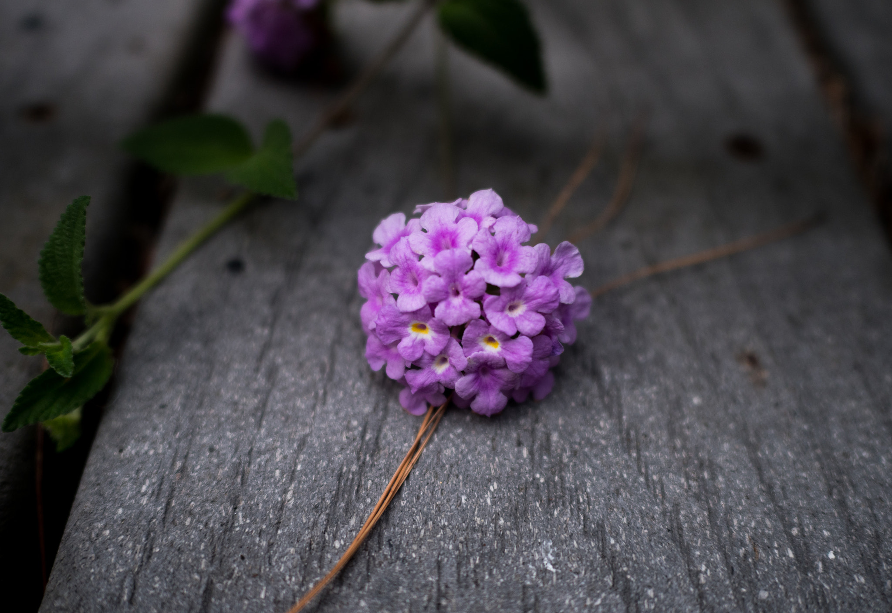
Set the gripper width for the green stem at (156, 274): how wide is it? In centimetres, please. Close to 0.2 centimetres.
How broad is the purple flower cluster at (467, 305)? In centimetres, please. Just about 3.0 centimetres.
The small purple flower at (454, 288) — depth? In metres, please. The camera is 0.096 metres from the small purple flower at (454, 288).
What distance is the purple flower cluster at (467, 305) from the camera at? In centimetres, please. 9.5 centimetres from the camera.
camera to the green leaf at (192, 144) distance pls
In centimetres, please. 12.5 centimetres, roughly.
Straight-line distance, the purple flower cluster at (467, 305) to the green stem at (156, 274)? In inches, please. About 2.2 inches.
